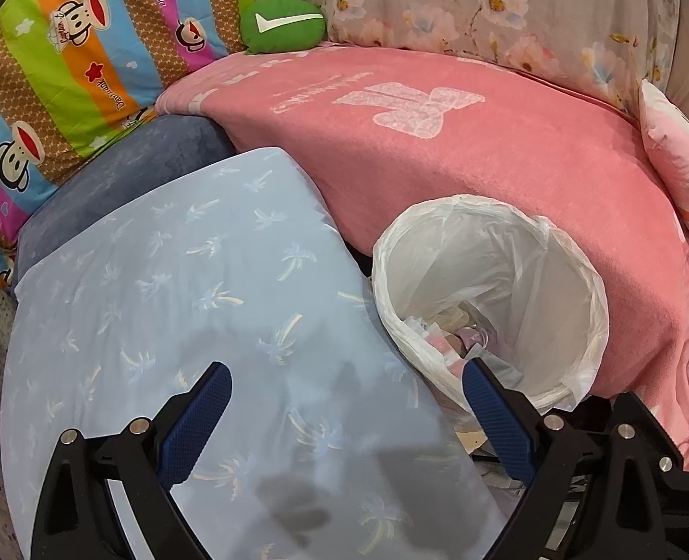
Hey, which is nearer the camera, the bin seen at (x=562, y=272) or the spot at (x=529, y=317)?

The bin seen at (x=562, y=272).

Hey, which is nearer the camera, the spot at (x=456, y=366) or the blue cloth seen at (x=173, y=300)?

The blue cloth seen at (x=173, y=300).

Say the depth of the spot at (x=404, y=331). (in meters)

Approx. 0.228 m.

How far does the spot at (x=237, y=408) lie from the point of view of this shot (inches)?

Approx. 8.7 in.

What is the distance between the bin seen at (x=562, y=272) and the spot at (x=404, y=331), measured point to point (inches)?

Approx. 8.8 in.

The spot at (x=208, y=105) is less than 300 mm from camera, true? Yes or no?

No.

